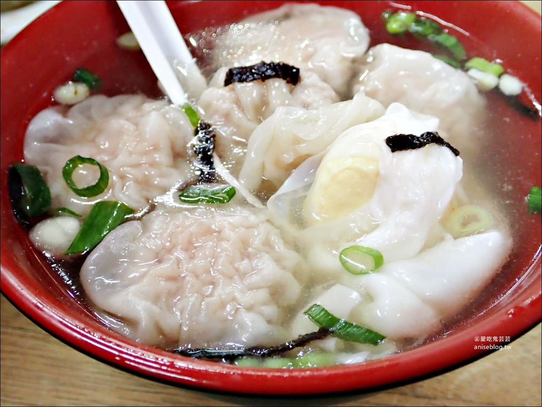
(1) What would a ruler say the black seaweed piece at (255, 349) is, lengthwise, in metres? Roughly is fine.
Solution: 0.04 m.
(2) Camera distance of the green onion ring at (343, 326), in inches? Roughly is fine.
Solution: 7 in.
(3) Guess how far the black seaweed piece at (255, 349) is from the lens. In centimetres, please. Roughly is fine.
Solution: 18 cm.
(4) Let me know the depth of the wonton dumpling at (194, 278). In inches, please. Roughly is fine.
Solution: 8 in.
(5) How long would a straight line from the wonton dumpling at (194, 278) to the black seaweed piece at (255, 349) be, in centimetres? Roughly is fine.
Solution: 3 cm.
